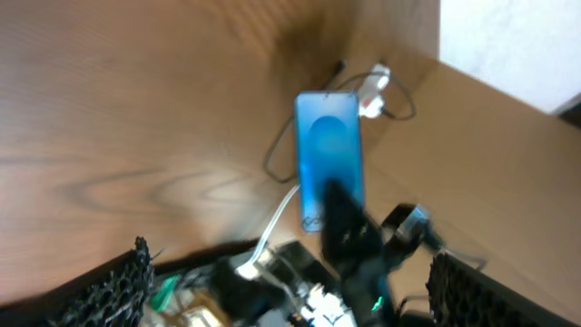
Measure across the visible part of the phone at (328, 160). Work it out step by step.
Actual size ≈ 7.1 cm
Opposite edges: (298, 162), (361, 159)
Size in the image = √((361 - 298)² + (162 - 159)²) = 63 px
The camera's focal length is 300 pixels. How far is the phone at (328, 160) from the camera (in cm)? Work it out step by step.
Distance = focal length · actual size / size in the image = 300 · 7.1 / 63 = 33.8 cm
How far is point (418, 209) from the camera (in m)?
0.34
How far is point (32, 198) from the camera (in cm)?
27.0
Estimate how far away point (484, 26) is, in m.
0.68
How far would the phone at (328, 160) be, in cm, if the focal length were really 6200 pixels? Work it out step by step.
Distance = focal length · actual size / size in the image = 6200 · 7.1 / 63 = 698.7 cm
